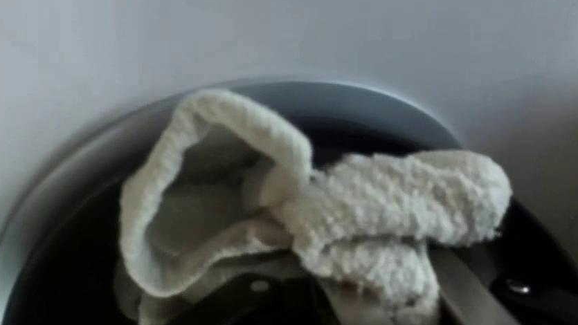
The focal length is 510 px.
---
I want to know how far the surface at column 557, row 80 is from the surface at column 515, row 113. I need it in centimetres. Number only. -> 1.4
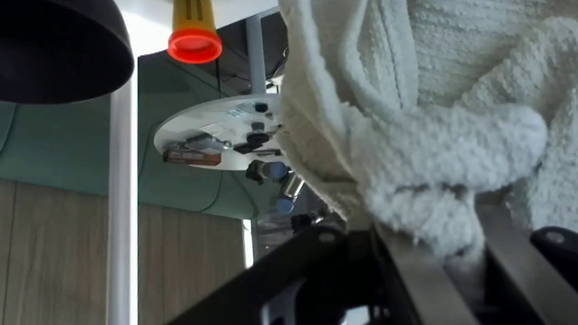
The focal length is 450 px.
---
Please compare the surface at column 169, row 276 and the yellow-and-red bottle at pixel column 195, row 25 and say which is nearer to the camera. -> yellow-and-red bottle at pixel column 195, row 25
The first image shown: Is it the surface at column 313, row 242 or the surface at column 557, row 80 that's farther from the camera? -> surface at column 557, row 80
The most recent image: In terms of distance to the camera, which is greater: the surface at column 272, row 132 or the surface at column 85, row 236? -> surface at column 85, row 236
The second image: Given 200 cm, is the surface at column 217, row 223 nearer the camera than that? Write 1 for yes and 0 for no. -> 0
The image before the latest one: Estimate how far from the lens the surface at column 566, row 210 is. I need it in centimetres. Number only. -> 19.6
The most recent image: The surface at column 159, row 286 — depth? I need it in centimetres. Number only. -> 290.4
